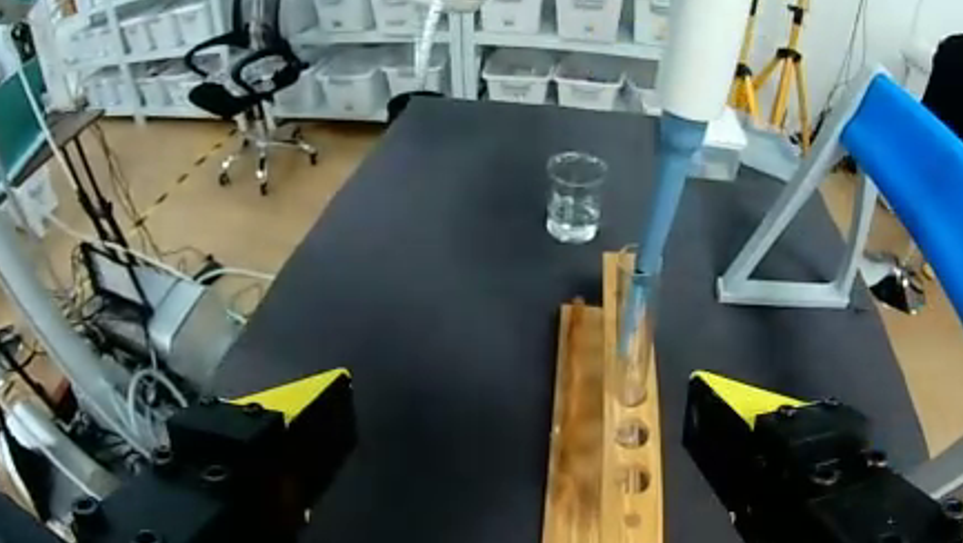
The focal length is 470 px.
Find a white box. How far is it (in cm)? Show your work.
Position in the image: (517, 72)
Endpoints: (483, 72), (549, 78)
Size in pixels = sqrt((549 - 483)**2 + (78 - 72)**2) = 66 px
Physical size ~ 30.3 cm
Distance from the camera = focal length * physical size / size in pixels = 470 * 30.3 / 66 = 215.8 cm
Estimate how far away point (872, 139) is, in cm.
27.9
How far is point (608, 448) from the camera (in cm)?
25.1
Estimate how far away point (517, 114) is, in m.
0.783
